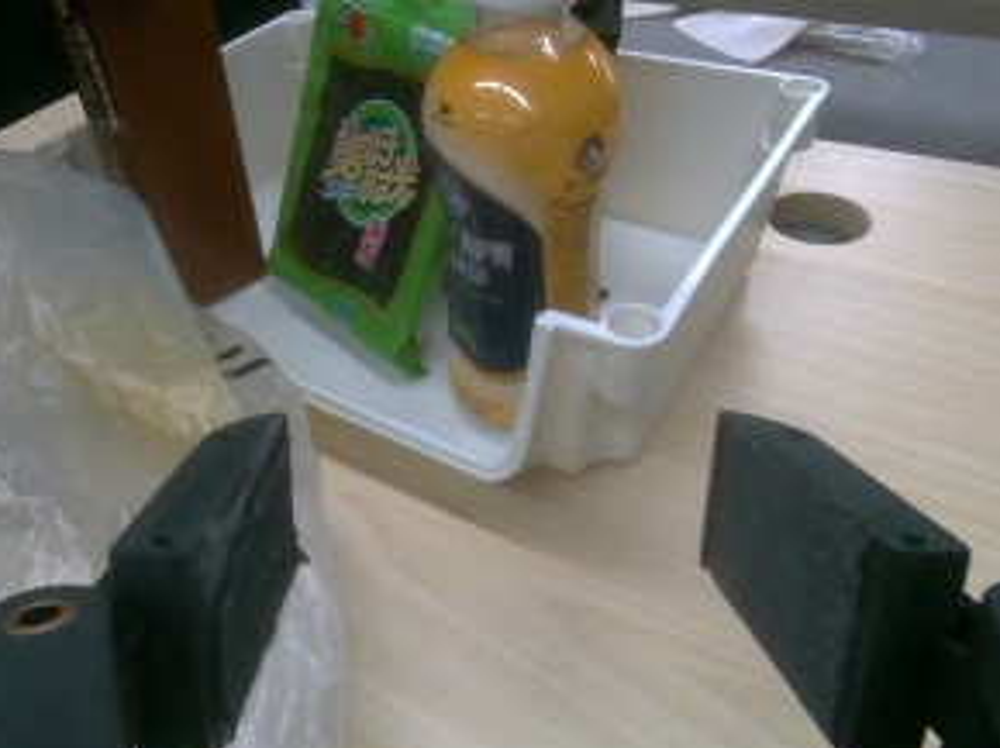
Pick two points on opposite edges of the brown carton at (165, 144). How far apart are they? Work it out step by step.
Real size ≈ 5.6 cm
Edge pixels: (105, 157), (237, 130)
Apparent size = √((237 - 105)² + (157 - 130)²) = 135 px
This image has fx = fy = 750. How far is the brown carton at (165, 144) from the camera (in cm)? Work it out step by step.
Depth = focal length · real size / apparent size = 750 · 5.6 / 135 = 31.1 cm
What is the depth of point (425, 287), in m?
0.30
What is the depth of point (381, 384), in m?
0.32
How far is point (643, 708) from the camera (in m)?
0.22
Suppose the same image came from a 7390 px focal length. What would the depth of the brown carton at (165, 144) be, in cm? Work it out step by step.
Depth = focal length · real size / apparent size = 7390 · 5.6 / 135 = 306.5 cm
